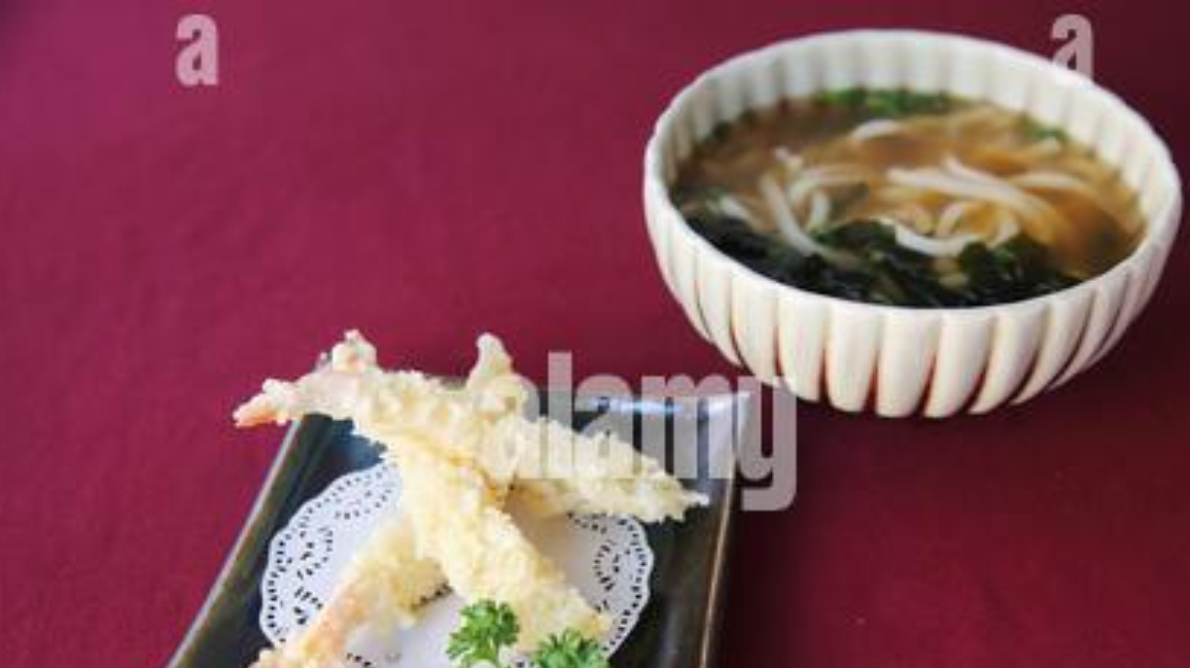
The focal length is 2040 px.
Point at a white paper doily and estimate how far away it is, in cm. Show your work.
Location: (421, 646)
Edges: (261, 602), (646, 587)
Size in pixels = √((646 − 261)² + (602 − 587)²) = 385 px
Real size ≈ 11.7 cm
Depth = focal length × real size ÷ size in pixels = 2040 × 11.7 ÷ 385 = 62.0 cm
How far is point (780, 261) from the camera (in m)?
0.667
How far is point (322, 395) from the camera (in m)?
0.609
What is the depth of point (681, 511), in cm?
62.6
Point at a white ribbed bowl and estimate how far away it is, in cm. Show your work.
Location: (891, 334)
Edges: (646, 217), (1171, 246)
Size in pixels = √((1171 − 646)² + (246 − 217)²) = 526 px
Real size ≈ 16.4 cm
Depth = focal length × real size ÷ size in pixels = 2040 × 16.4 ÷ 526 = 63.6 cm
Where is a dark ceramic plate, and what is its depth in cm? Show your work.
Location: (643, 651)
Edges: (182, 646), (724, 576)
Size in pixels = √((724 − 182)² + (646 − 576)²) = 547 px
Real size ≈ 16.0 cm
Depth = focal length × real size ÷ size in pixels = 2040 × 16.0 ÷ 547 = 59.7 cm
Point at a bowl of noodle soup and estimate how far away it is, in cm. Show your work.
Location: (908, 217)
Edges: (646, 199), (1171, 240)
Size in pixels = √((1171 − 646)² + (240 − 199)²) = 527 px
Real size ≈ 17.9 cm
Depth = focal length × real size ÷ size in pixels = 2040 × 17.9 ÷ 527 = 69.3 cm
